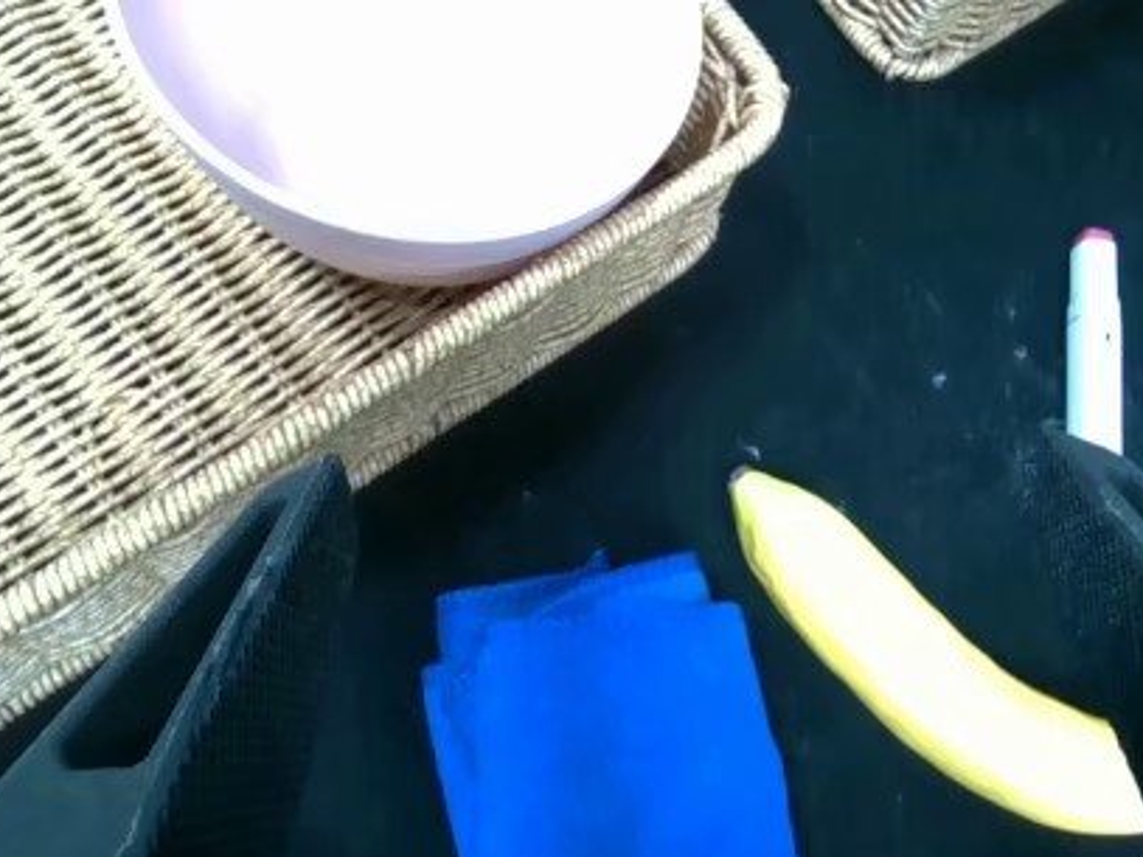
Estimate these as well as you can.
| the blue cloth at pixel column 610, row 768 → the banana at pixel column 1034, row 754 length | 0.129 m |
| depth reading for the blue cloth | 0.233 m |
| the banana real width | 0.035 m |
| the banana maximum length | 0.150 m |
